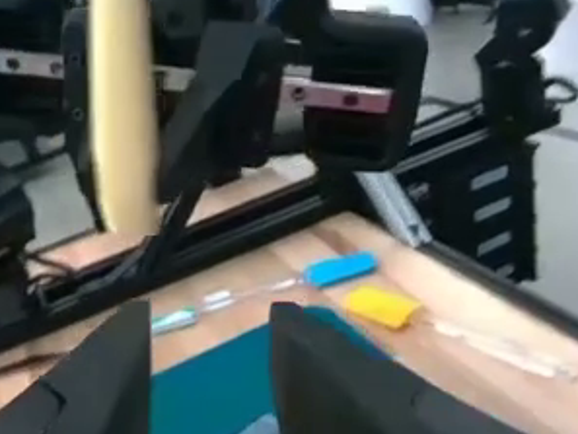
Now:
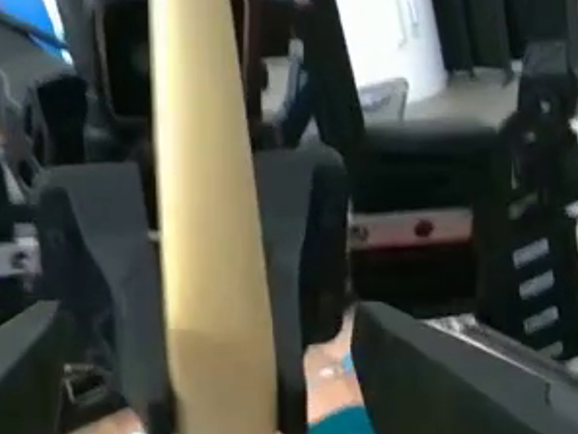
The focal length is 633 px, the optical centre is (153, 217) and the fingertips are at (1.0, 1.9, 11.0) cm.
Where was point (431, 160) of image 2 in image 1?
[369, 48]
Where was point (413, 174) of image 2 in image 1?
[353, 57]
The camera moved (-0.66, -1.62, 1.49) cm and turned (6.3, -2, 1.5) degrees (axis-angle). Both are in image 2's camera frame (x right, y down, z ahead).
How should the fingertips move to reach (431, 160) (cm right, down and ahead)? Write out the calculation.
In image 1: (369, 48)
Lens distortion: small
Without the rotation = (369, 48) rotated by (-6.3, 2, -1.5) degrees = (385, 113)
Shift in y = 113 − 160 = -47 px
Pixels from centre = 113 − 217 = -104 px
Depth = (focal length × move down − pixels from centre × move ahead) ÷ shift = (633 × (-1.62) − (-104) × 1.49) ÷ (-47) = (-1025.46 − (-154.96)) ÷ (-47) = -870.5 ÷ (-47) = 18.5 cm
Right of the camera = (x − centre x) × depth ÷ focal length = (431 − 153) × 18.5 ÷ 633 = 8.1 cm
Down from the camera = (y − centre y) × depth ÷ focal length = (160 − 217) × 18.5 ÷ 633 = -1.7 cm
From the fingertips = (right, down, depth) − fingertips = (8.1, -1.7, 18.5) − (1.0, 1.9, 11.0) = (7.1, -3.6, 7.5) cm
Between the fingers? no
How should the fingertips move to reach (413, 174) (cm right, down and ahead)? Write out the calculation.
In image 1: (353, 57)
Lens distortion: small
Without the rotation = (353, 57) rotated by (-6.3, 2, -1.5) degrees = (370, 123)
Shift in y = 123 − 174 = -51 px
Pixels from centre = 123 − 217 = -94 px
Depth = (focal length × move down − pixels from centre × move ahead) ÷ shift = (633 × (-1.62) − (-94) × 1.49) ÷ (-51) = (-1025.46 − (-140.06)) ÷ (-51) = -885.4 ÷ (-51) = 17.4 cm
Right of the camera = (x − centre x) × depth ÷ focal length = (413 − 153) × 17.4 ÷ 633 = 7.1 cm
Down from the camera = (y − centre y) × depth ÷ focal length = (174 − 217) × 17.4 ÷ 633 = -1.2 cm
From the fingertips = (right, down, depth) − fingertips = (7.1, -1.2, 17.4) − (1.0, 1.9, 11.0) = (6.1, -3.1, 6.4) cm
Between the fingers? no
